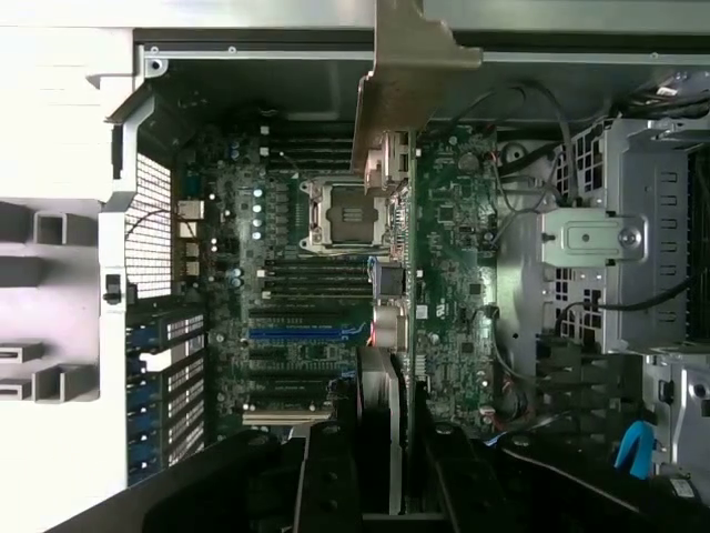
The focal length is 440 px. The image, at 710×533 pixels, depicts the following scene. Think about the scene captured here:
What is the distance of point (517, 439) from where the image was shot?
10.4 cm

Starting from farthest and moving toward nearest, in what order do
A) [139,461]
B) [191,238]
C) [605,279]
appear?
1. [191,238]
2. [605,279]
3. [139,461]

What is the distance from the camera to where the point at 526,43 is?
0.284m

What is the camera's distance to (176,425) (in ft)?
1.153

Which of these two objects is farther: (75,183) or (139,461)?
(75,183)

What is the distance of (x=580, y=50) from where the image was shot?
28.7cm

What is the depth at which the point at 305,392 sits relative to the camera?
429 millimetres

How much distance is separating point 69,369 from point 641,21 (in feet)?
2.198

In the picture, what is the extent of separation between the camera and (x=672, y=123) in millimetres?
315

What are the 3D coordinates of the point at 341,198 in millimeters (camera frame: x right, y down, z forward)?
(-12, -72, 426)

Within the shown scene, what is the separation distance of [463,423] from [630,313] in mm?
182

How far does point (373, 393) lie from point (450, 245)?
0.324 metres

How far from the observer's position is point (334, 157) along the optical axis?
0.427 metres

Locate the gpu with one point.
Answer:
(397, 333)

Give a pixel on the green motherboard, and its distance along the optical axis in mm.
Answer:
[444,244], 431 mm

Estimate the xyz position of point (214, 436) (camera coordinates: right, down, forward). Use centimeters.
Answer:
(-13.7, 16.3, 42.9)

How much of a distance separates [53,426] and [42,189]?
246mm

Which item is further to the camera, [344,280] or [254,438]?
[344,280]

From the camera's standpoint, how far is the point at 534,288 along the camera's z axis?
17.55 inches
